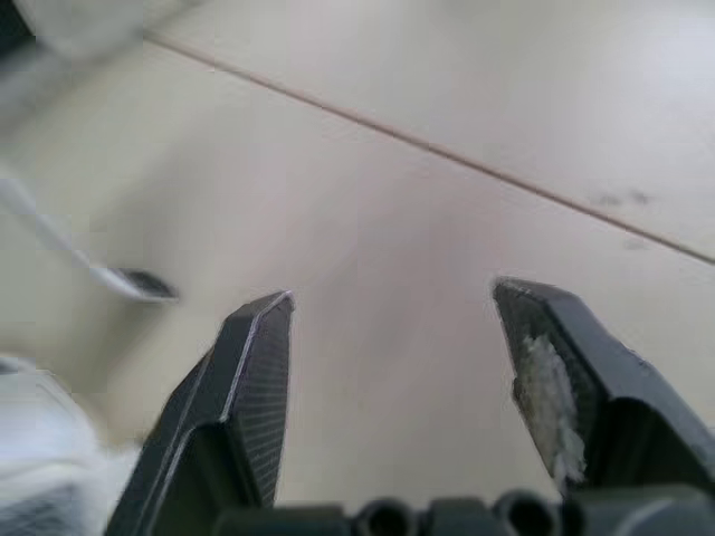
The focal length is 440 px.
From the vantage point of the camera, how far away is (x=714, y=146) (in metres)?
0.179

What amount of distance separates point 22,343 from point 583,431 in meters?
0.195

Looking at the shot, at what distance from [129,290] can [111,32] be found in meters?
0.173

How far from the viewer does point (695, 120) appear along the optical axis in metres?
0.185

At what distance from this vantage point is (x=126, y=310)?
0.171 metres

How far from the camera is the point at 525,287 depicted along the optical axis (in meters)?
0.088

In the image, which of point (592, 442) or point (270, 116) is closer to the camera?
point (592, 442)

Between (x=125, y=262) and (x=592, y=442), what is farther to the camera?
(x=125, y=262)

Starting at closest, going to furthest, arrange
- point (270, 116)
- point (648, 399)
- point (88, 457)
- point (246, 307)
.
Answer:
point (648, 399)
point (246, 307)
point (88, 457)
point (270, 116)

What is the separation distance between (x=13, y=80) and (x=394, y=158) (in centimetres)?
21.8

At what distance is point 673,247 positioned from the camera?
16.2 cm

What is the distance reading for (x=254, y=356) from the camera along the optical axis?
71 millimetres

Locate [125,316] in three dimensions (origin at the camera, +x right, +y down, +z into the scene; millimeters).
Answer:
(-92, 18, 170)

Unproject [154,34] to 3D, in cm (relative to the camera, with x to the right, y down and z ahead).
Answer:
(-11.7, -13.6, 24.5)

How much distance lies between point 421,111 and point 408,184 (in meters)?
0.043

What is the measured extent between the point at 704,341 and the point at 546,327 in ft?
0.370

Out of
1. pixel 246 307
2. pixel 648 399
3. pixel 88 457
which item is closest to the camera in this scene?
pixel 648 399

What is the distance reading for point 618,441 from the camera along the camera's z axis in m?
0.062

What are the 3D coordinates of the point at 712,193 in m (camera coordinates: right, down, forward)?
(0.141, -0.031, 0.170)

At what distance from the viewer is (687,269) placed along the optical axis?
0.158 meters

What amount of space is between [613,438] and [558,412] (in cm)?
1.0

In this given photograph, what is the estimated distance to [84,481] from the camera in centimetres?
13.8

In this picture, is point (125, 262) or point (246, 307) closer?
point (246, 307)
